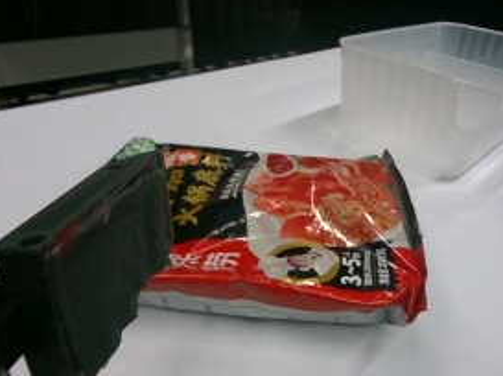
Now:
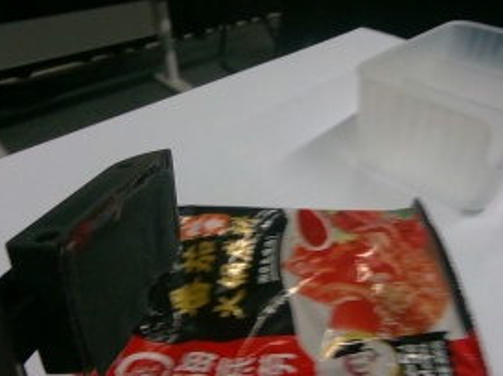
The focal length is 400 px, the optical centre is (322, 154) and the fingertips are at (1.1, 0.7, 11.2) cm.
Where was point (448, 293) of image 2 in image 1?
[402, 219]
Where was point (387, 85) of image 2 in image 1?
[366, 54]
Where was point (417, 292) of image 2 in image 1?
[368, 209]
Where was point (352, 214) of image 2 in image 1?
[321, 158]
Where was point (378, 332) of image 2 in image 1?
[325, 241]
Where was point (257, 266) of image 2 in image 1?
[221, 189]
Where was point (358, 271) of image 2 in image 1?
[314, 192]
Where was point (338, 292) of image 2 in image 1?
[292, 208]
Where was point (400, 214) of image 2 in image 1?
[367, 158]
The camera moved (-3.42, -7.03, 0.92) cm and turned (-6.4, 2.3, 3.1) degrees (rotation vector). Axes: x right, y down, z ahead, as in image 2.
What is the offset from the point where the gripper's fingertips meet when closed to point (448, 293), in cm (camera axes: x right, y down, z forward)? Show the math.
In image 1: (402, 219)
Lens distortion: small
Without the rotation = (402, 219) rotated by (6.4, -2.3, -3.1) degrees = (387, 170)
Parallax in y = 170 - 293 = -123 px
Pixels from centre = 170 - 154 = 16 px
Depth = (focal length × move down - pixels from centre × move ahead) / parallax = (400 × (-7.03) - 16 × 0.92) / (-123) = (-2812 - 14.72) / (-123) = -2826.72 / (-123) = 23.0 cm
Right of the camera = (x - centre x) × depth / focal length = (448 - 322) × 23.0 / 400 = 7.2 cm
Down from the camera = (y - centre y) × depth / focal length = (293 - 154) × 23.0 / 400 = 8.0 cm
From the fingertips = (right, down, depth) - fingertips = (7.2, 8.0, 23.0) - (1.1, 0.7, 11.2) = (6.1, 7.3, 11.8) cm
Would closing now pinch that exact spot? no
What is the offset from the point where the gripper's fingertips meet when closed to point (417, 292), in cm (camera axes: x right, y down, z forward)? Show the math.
In image 1: (368, 209)
Lens distortion: small
Without the rotation = (368, 209) rotated by (6.4, -2.3, -3.1) degrees = (353, 162)
Parallax in y = 162 - 292 = -130 px
Pixels from centre = 162 - 154 = 8 px
Depth = (focal length × move down - pixels from centre × move ahead) / parallax = (400 × (-7.03) - 8 × 0.92) / (-130) = (-2812 - 7.36) / (-130) = -2819.36 / (-130) = 21.7 cm
Right of the camera = (x - centre x) × depth / focal length = (417 - 322) × 21.7 / 400 = 5.2 cm
Down from the camera = (y - centre y) × depth / focal length = (292 - 154) × 21.7 / 400 = 7.5 cm
From the fingertips = (right, down, depth) - fingertips = (5.2, 7.5, 21.7) - (1.1, 0.7, 11.2) = (4.1, 6.8, 10.5) cm
Would closing now pinch that exact spot? no
